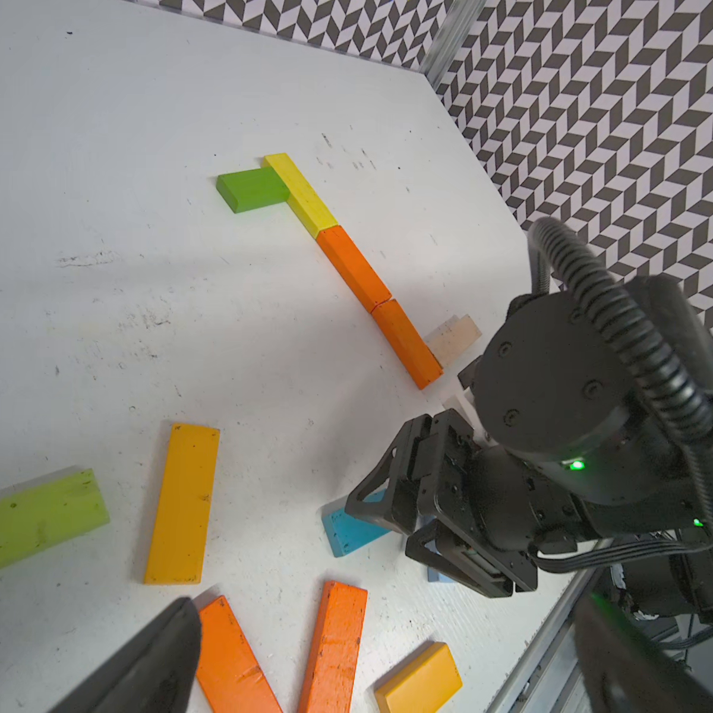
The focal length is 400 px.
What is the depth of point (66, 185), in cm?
30.2
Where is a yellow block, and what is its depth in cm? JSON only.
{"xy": [183, 503], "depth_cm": 24.3}
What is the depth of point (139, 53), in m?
0.397
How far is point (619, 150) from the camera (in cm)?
58.7
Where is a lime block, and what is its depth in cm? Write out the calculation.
Location: (25, 521)
Endpoints: (12, 491), (37, 552)
Span in pixels = √((37 − 12)² + (552 − 491)²) = 66 px
Real span ≈ 3.3 cm
Depth = focal length × real span / span in pixels = 400 × 3.3 / 66 = 20.0 cm
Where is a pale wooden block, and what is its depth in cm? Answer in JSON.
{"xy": [454, 336], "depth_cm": 45.1}
